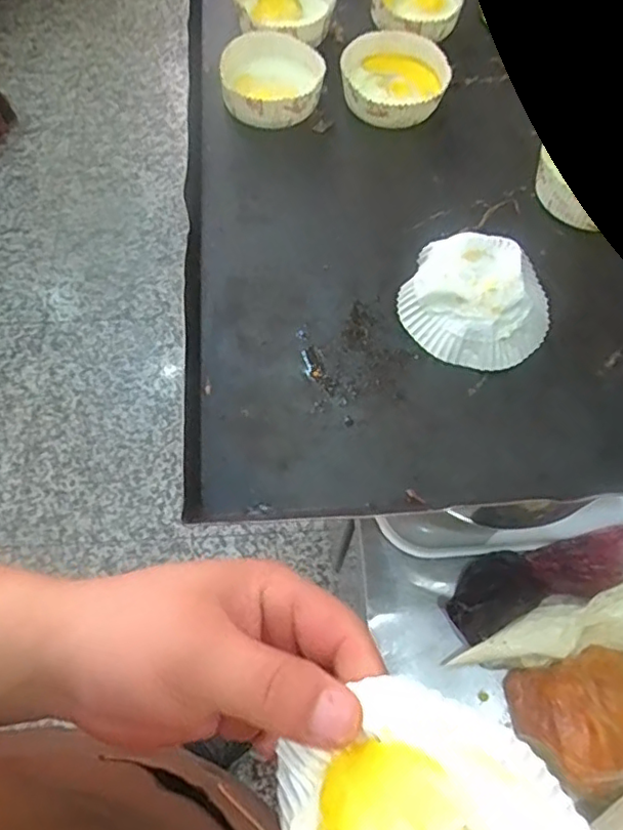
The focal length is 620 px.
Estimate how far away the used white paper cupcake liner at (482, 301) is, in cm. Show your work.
Opposite edges: (396, 303), (548, 304)
Real size ≈ 11.4 cm
Apparent size = √((548 - 396)² + (304 - 303)²) = 152 px
Depth = focal length × real size / apparent size = 620 × 11.4 / 152 = 46.5 cm
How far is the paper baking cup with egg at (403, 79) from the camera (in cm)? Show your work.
Opposite edges: (341, 76), (451, 76)
Real size ≈ 10.2 cm
Apparent size = 451 - 341 = 110 px
Depth = focal length × real size / apparent size = 620 × 10.2 / 110 = 57.5 cm
